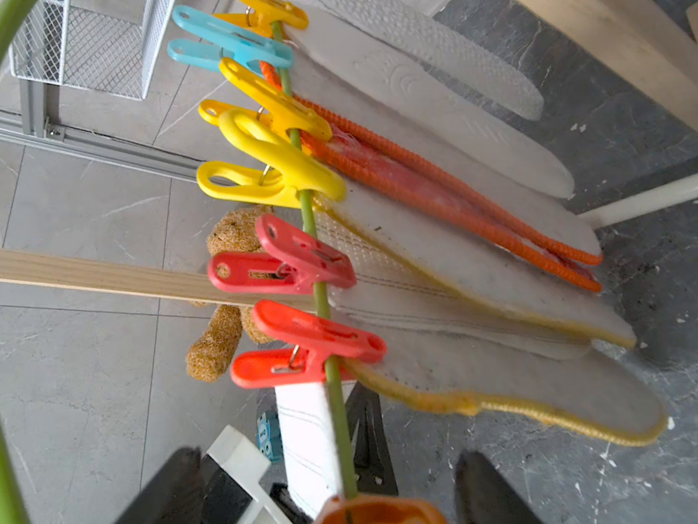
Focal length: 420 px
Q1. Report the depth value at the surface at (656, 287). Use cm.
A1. 29.5

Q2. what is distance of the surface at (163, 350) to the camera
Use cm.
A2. 76.6

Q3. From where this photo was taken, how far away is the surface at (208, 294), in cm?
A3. 46.6

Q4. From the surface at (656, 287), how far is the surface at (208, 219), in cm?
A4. 76.4

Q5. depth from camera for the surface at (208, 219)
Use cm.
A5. 86.2

